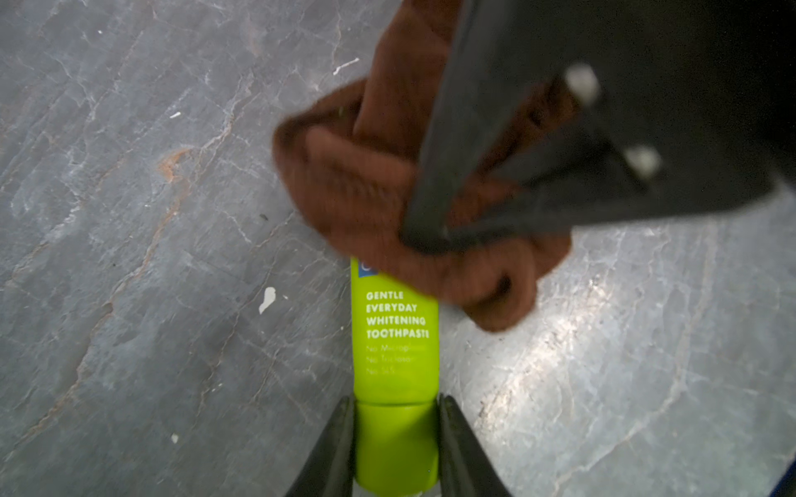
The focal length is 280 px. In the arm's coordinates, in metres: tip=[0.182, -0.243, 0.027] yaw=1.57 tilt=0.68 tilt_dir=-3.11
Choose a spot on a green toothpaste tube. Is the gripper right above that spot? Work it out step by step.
Green toothpaste tube: at (395, 340)
Where the gripper would land: (395, 408)
Error right in the picture ≈ 0.000 m
Error up in the picture ≈ 0.022 m
Picture right, in the arm's axes = (cos(yaw), sin(yaw)) = (cos(1.57), sin(1.57)) = (0.001, 1.000)
Picture up, in the arm's axes = (-sin(yaw), cos(yaw)) = (-1.000, 0.001)
Move = error right × picture right + error up × picture up = 0.000 × (0.001, 1.000) + 0.022 × (-1.000, 0.001) = (-0.022, 0.000) m
Goal = tip + move = (0.182, -0.243) + (-0.022, 0.000) = (0.160, -0.243) m
Distance to move = √((-0.022)² + 0.000²) = 0.022 m
Lined up (within 0.02 m)? 0.022 ≥ 0.02, so no
